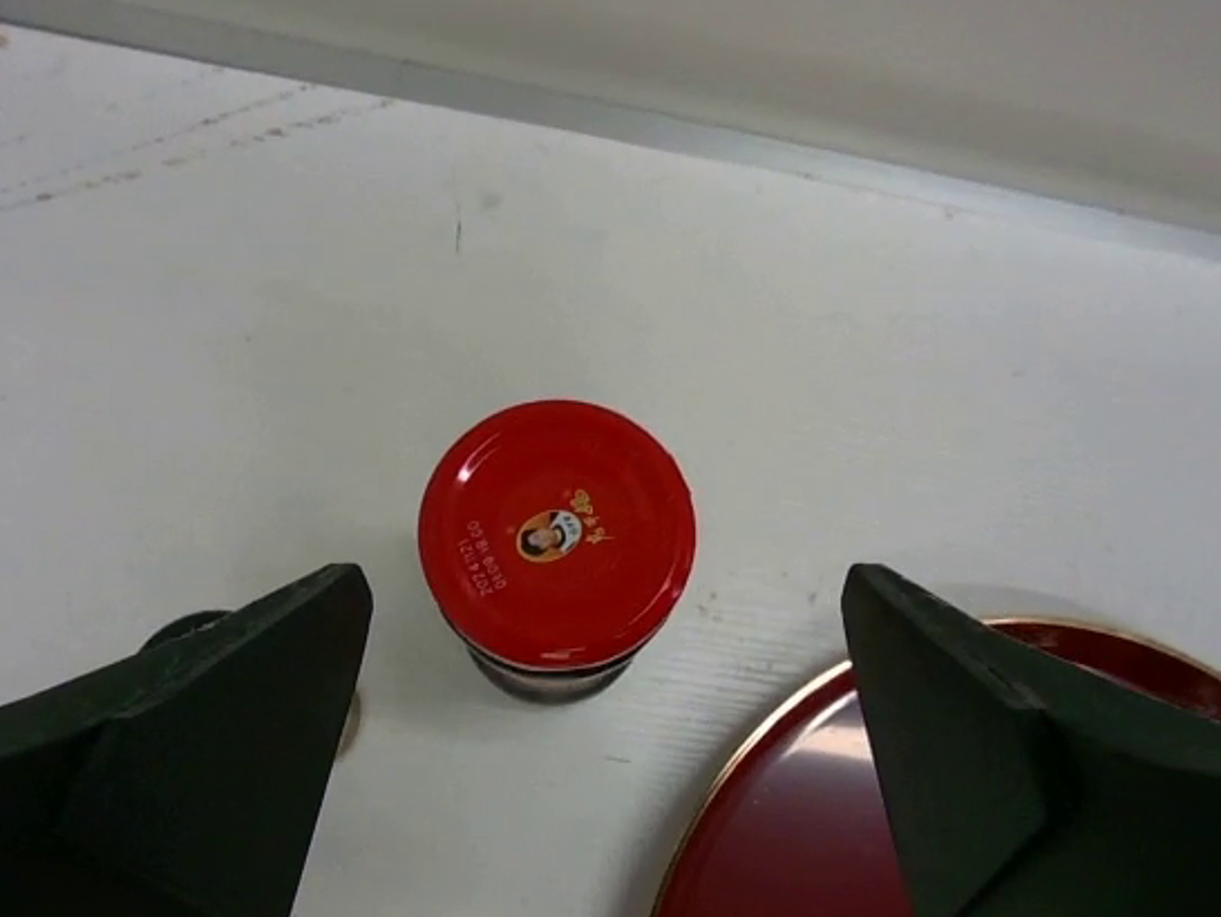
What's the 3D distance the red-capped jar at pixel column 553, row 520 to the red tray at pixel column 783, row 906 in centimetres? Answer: 18.6 cm.
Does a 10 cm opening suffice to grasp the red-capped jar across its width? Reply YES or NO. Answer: YES.
